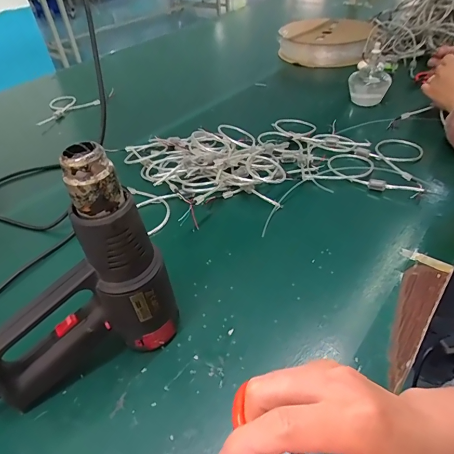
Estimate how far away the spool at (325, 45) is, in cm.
109.1
